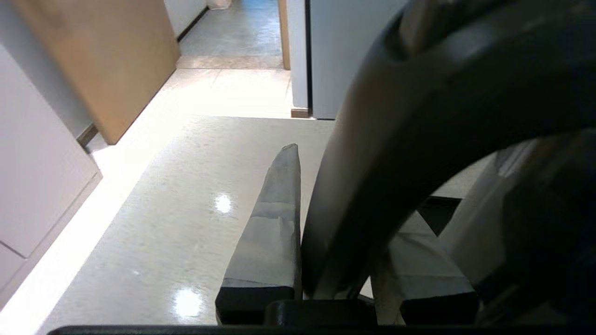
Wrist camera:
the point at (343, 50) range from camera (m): 1.5
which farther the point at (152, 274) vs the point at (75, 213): point at (75, 213)
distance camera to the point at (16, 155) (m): 1.2
